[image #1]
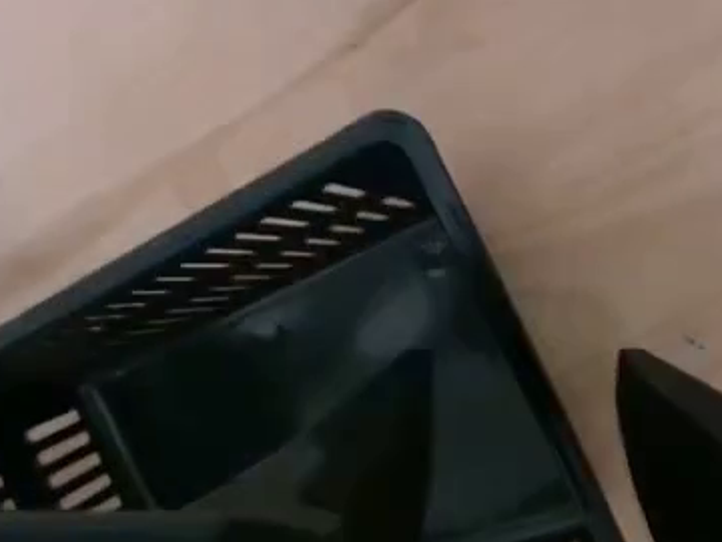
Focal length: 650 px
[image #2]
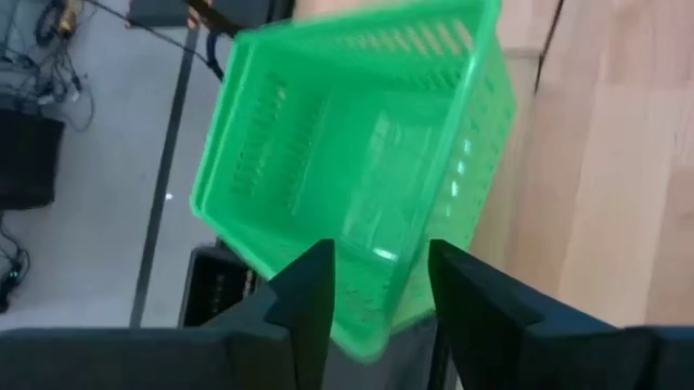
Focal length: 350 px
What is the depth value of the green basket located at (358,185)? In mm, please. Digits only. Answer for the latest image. 224
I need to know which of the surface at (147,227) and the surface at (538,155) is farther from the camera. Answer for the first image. surface at (147,227)
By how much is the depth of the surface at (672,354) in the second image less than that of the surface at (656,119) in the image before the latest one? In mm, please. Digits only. 102
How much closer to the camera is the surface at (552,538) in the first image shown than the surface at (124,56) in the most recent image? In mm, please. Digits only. 1538
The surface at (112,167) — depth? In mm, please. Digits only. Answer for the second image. 1656
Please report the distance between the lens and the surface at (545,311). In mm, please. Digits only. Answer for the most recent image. 62
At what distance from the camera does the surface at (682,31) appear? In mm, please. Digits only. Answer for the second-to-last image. 132
